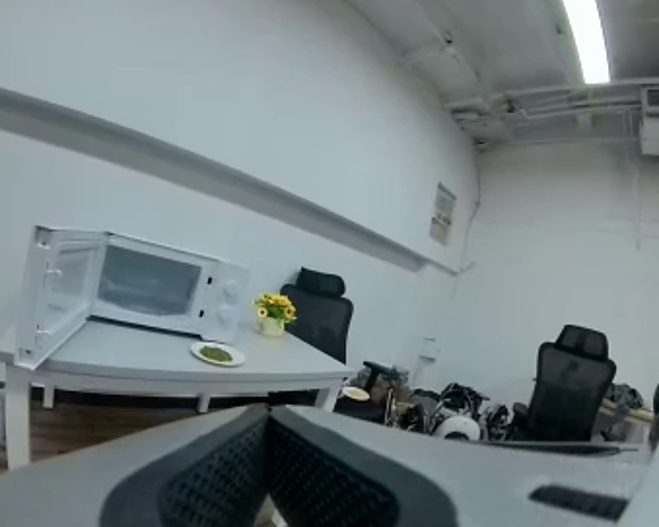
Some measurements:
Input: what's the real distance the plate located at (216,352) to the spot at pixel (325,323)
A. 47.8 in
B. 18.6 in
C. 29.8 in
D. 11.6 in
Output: A. 47.8 in
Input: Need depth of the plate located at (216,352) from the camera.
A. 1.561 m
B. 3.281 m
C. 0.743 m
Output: C. 0.743 m
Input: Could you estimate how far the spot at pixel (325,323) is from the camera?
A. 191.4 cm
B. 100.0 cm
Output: A. 191.4 cm
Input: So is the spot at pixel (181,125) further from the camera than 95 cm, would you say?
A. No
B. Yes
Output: B. Yes
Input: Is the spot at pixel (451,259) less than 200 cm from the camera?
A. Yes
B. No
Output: B. No
